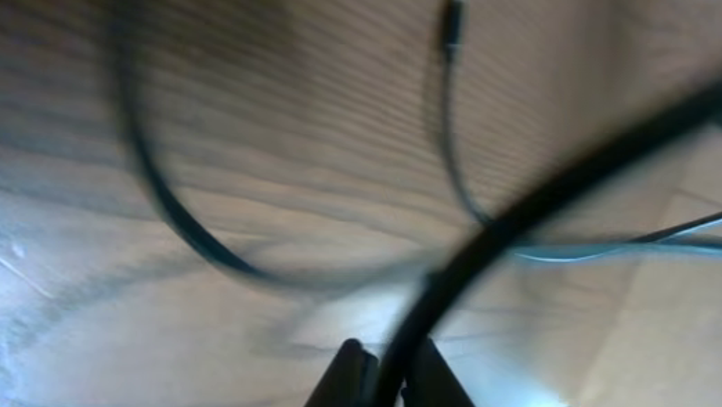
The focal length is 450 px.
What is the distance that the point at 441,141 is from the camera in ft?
0.714

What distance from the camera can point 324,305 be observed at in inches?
8.00

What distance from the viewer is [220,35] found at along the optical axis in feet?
0.423

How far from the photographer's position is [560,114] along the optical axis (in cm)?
29.5

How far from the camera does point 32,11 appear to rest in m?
0.101

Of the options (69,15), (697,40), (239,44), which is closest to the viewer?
(69,15)

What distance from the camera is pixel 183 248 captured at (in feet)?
0.479

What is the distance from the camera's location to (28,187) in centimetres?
11.2

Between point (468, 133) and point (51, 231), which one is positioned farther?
point (468, 133)

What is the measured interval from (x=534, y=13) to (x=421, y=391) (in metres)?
0.222

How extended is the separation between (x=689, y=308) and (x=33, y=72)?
2.729 ft

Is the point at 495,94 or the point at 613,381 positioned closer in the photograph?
the point at 495,94

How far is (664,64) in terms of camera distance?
0.408 m

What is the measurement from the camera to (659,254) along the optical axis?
27.27 inches

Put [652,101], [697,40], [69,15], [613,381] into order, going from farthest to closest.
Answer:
[613,381] > [697,40] > [652,101] > [69,15]

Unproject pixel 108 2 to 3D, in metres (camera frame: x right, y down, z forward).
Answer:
(-0.060, -0.048, 0.109)

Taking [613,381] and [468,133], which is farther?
[613,381]

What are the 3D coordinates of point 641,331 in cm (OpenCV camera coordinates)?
(45.6, 20.8, 70.0)

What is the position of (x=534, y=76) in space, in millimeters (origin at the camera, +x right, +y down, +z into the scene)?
(101, -73, 254)

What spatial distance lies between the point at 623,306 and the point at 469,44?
2.256 feet

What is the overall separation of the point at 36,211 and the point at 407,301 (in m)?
0.180

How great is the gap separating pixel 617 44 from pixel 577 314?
1.119 ft

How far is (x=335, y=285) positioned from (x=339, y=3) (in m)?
0.116
